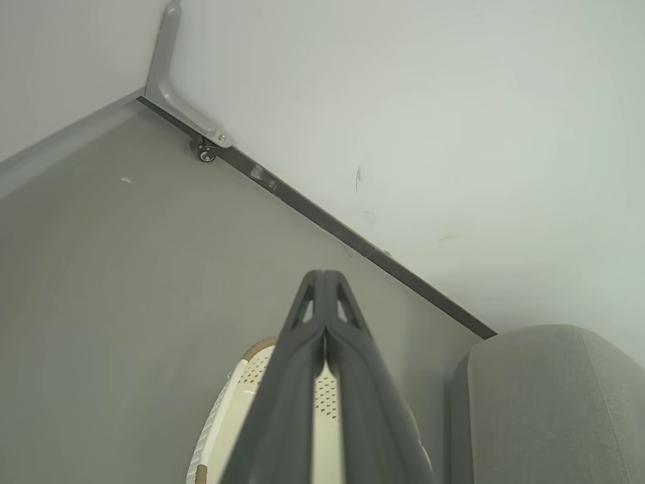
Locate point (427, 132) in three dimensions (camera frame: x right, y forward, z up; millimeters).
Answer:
(218, 679, 226)

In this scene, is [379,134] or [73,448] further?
[379,134]

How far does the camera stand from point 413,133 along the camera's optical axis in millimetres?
688

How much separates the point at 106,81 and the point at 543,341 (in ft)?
3.096

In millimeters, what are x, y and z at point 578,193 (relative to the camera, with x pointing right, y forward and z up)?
(533, 656, 102)

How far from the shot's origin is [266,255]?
0.735 metres

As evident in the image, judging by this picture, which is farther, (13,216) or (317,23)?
(317,23)

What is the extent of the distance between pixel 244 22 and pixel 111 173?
395mm

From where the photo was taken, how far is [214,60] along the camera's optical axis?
0.709 meters

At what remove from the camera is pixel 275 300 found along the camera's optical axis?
67.8 cm

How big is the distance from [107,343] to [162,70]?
56.8 cm

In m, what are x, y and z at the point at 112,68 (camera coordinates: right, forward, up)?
(-0.376, 0.591, 0.312)

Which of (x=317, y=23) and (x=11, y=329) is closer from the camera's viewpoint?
(x=11, y=329)

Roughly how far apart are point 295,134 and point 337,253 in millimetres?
313

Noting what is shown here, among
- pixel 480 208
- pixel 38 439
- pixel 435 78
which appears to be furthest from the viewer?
pixel 480 208

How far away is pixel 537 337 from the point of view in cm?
61.2

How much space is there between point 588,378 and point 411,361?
1.192 feet

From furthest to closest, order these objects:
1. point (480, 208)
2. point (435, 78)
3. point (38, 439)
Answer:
point (480, 208) → point (435, 78) → point (38, 439)

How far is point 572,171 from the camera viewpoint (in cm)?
63.7

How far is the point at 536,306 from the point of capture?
86.0 cm

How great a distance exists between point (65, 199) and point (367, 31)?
0.616m

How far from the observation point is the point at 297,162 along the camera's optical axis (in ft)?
2.644

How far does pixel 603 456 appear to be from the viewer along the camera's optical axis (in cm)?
41.2
